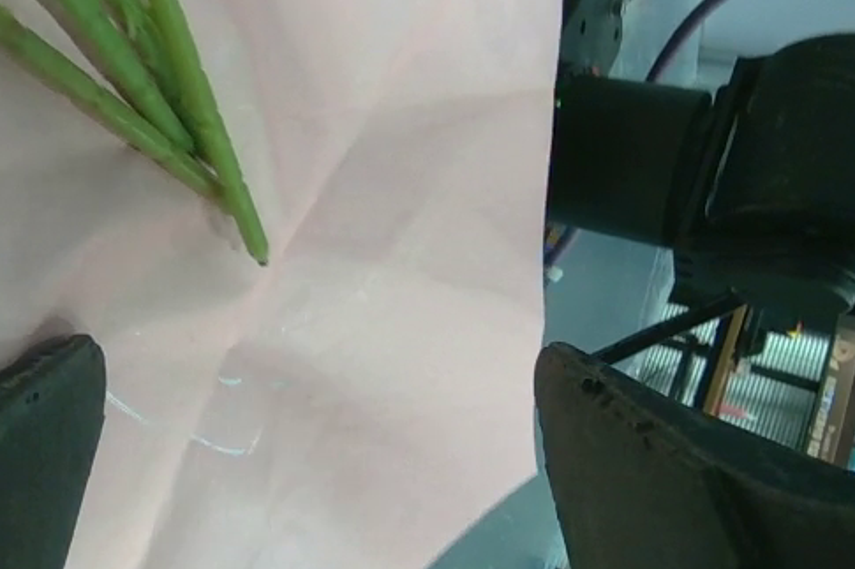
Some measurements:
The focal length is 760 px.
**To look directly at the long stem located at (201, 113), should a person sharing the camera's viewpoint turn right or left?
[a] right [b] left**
b

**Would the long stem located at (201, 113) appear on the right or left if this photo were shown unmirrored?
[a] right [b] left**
b

